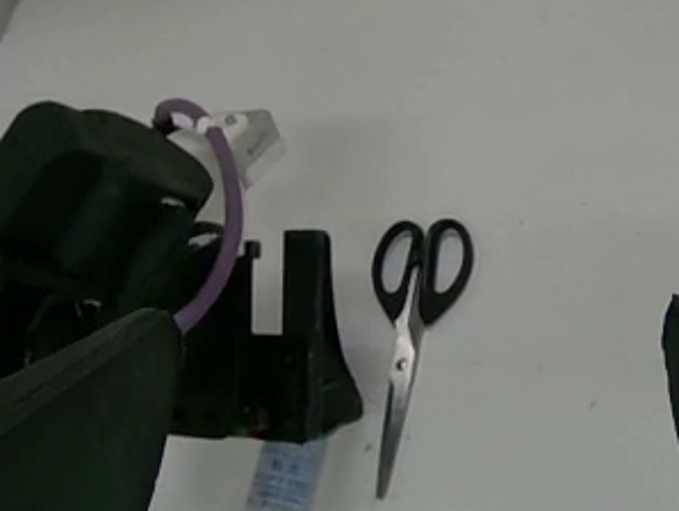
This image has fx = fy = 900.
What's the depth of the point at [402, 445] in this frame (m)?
It's roughly 0.488 m from the lens.

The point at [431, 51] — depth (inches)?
Estimated at 23.1 in.

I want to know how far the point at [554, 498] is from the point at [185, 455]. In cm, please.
Close to 24.2 cm.

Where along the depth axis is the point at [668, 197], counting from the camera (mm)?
The depth is 453 mm.

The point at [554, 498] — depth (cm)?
Estimated at 43.0 cm.

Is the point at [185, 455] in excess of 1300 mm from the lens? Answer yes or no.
No

